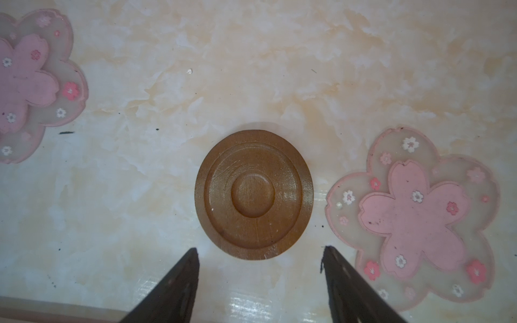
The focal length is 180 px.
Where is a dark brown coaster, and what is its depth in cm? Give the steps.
Location: (252, 193)
Opposite edges: (194, 194), (313, 194)
Apparent span = 313 - 194 = 119 px
Actual span ~ 10.8 cm
Distance from the camera = focal length * actual span / apparent span = 180 * 10.8 / 119 = 16.3 cm
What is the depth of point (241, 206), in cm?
16.7
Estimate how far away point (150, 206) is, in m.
0.17
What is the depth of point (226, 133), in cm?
17.9
